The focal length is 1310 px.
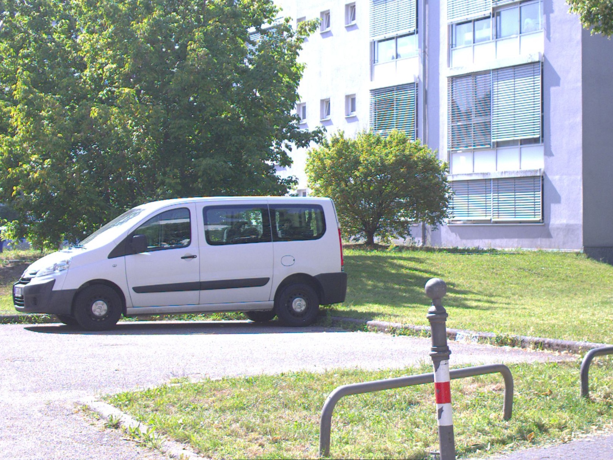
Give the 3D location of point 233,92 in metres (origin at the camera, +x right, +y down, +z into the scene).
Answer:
(-1.61, -3.03, 29.09)

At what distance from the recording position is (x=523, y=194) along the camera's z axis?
3645cm

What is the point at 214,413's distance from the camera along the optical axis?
9.21 m

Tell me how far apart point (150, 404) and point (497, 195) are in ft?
94.1

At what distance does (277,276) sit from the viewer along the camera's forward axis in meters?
19.2

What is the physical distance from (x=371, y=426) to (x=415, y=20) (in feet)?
110

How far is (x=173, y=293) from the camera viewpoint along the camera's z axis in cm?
1864

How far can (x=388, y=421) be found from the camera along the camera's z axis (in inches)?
341

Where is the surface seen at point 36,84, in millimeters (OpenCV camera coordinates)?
(-5348, -2867, 26041)

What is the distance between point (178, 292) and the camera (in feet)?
61.1

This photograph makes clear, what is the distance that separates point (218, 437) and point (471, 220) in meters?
31.0

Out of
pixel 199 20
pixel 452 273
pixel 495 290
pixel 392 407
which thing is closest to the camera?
pixel 392 407

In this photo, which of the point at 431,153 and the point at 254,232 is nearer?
the point at 254,232

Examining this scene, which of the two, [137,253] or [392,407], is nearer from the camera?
[392,407]

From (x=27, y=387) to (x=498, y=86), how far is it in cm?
3198

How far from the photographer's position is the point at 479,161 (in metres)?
38.4

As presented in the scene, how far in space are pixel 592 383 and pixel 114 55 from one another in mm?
18581

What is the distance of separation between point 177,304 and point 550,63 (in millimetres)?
19521

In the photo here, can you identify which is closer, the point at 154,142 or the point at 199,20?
the point at 154,142

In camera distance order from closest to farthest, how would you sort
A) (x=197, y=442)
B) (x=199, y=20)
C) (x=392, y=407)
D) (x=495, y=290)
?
(x=197, y=442), (x=392, y=407), (x=495, y=290), (x=199, y=20)

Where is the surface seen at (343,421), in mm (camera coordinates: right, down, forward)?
(243, 1264, 8738)

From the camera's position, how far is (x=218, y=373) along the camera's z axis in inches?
480

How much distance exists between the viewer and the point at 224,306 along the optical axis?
1897 centimetres
